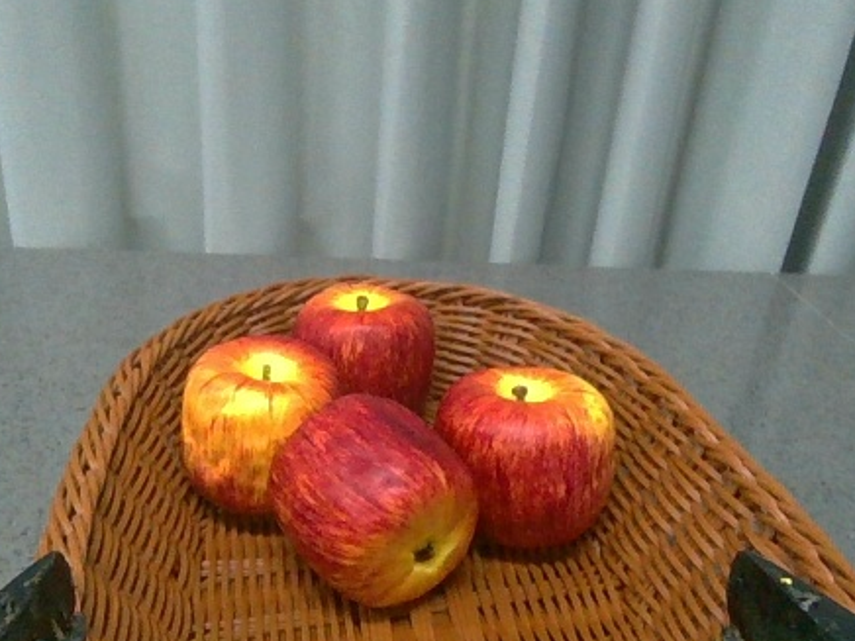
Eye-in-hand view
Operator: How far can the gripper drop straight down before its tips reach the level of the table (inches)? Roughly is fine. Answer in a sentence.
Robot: I'd estimate 6 inches.
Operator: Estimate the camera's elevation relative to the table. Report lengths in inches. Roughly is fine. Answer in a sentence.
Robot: It's 9 inches up.
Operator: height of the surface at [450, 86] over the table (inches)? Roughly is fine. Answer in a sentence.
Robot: It's 5 inches up.
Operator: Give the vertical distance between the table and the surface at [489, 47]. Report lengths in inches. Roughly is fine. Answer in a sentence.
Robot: Its height is 6 inches.
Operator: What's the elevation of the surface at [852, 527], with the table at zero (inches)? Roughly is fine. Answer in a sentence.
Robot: Its height is 0 inches.
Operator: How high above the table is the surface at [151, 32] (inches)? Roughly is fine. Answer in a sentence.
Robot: Its height is 7 inches.
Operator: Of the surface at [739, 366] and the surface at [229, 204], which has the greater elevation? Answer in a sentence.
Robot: It's the surface at [229, 204].
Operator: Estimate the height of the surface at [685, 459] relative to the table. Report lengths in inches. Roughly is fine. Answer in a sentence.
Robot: It's 2 inches up.
